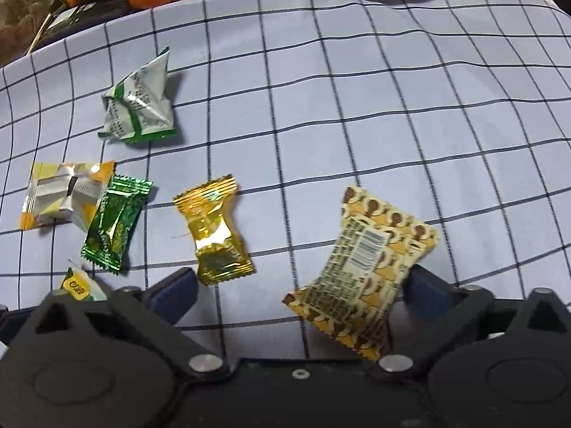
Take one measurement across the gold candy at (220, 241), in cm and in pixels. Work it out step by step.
Physical size ~ 5.4 cm
Edges: (202, 183), (233, 279)
Size in pixels = sqrt((233 - 202)**2 + (279 - 183)**2) = 101 px
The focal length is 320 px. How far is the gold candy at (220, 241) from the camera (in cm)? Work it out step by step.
Distance = focal length * physical size / size in pixels = 320 * 5.4 / 101 = 17.1 cm
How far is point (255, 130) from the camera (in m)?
0.193
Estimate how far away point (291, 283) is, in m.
0.159
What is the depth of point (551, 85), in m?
0.198
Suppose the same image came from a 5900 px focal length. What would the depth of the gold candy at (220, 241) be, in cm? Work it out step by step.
Distance = focal length * physical size / size in pixels = 5900 * 5.4 / 101 = 315.4 cm
